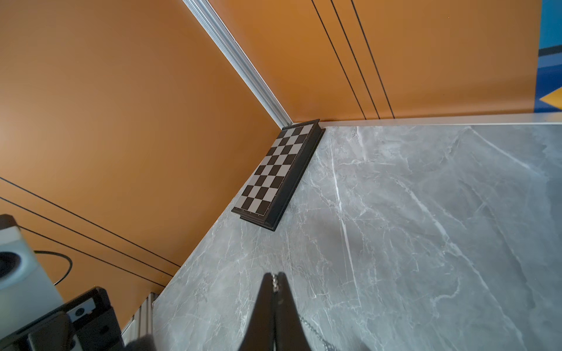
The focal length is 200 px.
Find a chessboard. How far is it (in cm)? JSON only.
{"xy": [262, 202], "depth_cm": 49.0}
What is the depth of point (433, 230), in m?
0.267
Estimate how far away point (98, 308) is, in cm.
18.3
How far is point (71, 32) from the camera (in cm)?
46.4
